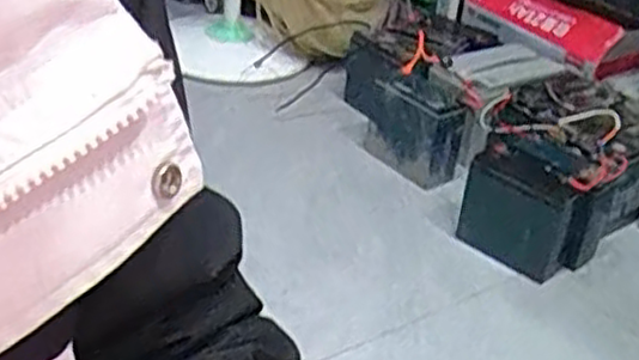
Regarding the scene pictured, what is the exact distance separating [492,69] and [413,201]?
309mm

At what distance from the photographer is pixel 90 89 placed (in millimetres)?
231

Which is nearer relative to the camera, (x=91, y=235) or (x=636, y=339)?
(x=91, y=235)

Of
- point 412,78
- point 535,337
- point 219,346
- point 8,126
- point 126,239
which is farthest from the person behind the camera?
point 412,78

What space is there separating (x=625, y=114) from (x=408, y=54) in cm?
44.5

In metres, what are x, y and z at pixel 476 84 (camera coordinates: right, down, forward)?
(0.306, -0.186, 1.603)

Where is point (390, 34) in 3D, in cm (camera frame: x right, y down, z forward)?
(15.1, -30.9, 176.3)

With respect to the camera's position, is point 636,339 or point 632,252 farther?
point 632,252

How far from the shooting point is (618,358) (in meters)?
1.22

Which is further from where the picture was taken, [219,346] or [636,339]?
[636,339]

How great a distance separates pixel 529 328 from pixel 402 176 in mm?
461

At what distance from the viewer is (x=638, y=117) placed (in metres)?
1.56

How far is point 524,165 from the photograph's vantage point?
134.8 cm

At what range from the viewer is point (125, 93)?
0.23m

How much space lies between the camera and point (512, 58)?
5.518 feet

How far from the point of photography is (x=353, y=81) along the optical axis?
5.829 ft

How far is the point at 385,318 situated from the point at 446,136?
0.40m

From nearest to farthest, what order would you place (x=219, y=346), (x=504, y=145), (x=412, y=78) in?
1. (x=219, y=346)
2. (x=504, y=145)
3. (x=412, y=78)

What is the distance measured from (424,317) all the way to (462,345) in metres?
0.09

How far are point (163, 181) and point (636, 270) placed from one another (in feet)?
4.27

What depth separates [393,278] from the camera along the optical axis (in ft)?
4.46

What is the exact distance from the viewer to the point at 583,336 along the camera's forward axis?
4.063ft

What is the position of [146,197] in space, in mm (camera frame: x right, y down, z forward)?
(-52, 5, 253)
